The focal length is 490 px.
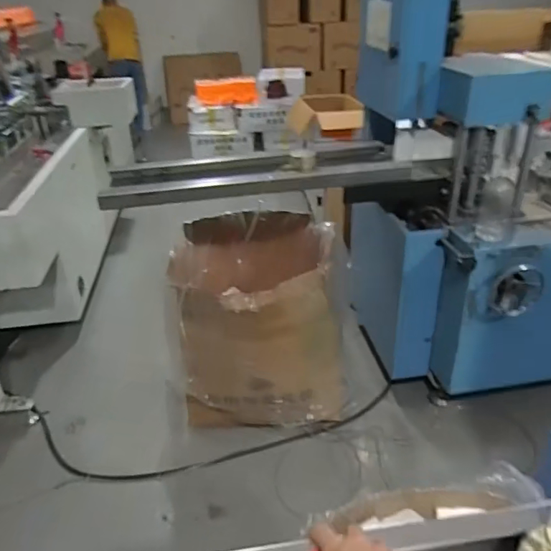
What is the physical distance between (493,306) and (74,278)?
1949 mm

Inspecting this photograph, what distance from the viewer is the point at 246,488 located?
1653 mm

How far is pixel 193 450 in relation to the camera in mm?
1825

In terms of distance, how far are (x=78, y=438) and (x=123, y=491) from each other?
0.452 meters

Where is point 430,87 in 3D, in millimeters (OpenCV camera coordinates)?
(509, -618, 1613)

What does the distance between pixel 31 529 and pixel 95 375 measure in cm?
84.4

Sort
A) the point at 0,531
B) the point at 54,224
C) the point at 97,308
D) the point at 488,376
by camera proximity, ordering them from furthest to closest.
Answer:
the point at 97,308, the point at 54,224, the point at 488,376, the point at 0,531

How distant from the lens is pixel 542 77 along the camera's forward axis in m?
1.425

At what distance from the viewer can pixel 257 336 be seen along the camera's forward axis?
1.652m

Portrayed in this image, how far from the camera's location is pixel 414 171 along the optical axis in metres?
1.639

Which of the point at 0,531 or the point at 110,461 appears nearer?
the point at 0,531

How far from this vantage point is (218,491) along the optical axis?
5.407 feet

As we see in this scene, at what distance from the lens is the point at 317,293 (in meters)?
1.532

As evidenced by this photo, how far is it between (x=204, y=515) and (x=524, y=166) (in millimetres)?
1583

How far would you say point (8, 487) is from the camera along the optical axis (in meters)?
1.562

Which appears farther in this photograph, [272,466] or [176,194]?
[272,466]

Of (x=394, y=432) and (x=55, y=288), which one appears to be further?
(x=55, y=288)

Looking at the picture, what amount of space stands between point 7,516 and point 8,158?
150.6cm

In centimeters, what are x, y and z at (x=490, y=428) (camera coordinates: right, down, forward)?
(80.2, 57.2, 182.8)

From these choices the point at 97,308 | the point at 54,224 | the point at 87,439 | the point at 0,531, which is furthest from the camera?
the point at 97,308

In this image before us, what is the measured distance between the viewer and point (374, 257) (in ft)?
6.228

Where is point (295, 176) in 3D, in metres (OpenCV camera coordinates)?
(0.066, -0.319, 1.571)

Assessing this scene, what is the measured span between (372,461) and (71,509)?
3.290 ft
